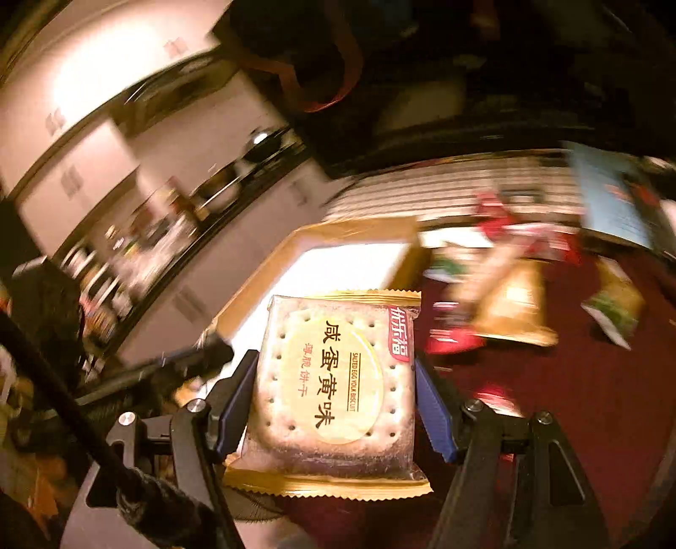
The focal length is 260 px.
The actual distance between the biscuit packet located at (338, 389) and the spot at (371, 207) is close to 13.0 inches.
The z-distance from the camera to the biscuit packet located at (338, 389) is 3.8 inches.
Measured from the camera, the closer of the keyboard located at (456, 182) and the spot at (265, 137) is the keyboard located at (456, 182).
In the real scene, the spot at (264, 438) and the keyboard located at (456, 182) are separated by 13.9 inches, point to point.
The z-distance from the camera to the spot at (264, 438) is 3.3 inches.
